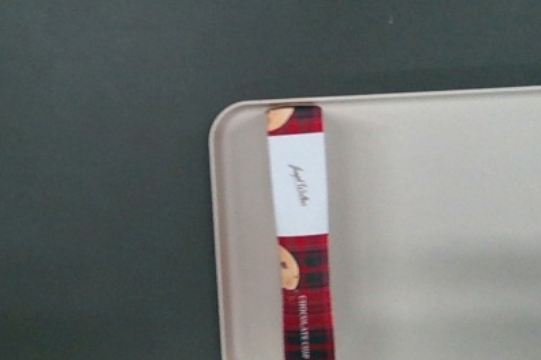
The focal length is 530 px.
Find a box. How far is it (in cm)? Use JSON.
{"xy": [301, 258], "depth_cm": 38.4}
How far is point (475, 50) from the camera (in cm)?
41.1
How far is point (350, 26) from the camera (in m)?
0.420
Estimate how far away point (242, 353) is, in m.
0.475
